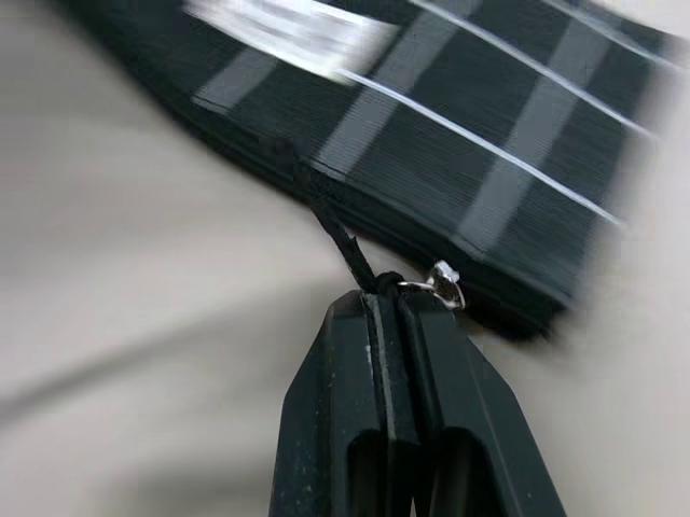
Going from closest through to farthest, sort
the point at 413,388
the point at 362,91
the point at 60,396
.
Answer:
the point at 413,388 < the point at 60,396 < the point at 362,91

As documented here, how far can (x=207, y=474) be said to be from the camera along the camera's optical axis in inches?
3.12

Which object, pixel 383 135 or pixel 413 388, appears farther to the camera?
pixel 383 135

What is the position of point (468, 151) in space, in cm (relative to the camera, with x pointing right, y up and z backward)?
(3.4, 2.9, -11.4)

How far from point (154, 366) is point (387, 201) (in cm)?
6.5

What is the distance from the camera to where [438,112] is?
120 millimetres

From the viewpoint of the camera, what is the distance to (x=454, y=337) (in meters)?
0.07

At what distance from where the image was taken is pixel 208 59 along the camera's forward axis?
0.13 m

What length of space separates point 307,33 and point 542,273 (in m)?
0.10

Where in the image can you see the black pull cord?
[333,232]

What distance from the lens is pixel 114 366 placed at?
3.67 inches

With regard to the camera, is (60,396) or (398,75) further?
(398,75)

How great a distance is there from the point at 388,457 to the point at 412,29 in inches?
5.12

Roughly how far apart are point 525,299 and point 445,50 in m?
0.08

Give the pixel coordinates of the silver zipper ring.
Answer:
[444,282]

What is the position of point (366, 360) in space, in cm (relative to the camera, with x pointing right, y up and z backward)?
(0.4, -1.6, -6.6)

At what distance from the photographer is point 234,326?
0.10 meters

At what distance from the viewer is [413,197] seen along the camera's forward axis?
0.345ft

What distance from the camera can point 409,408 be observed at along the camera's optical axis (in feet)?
0.20
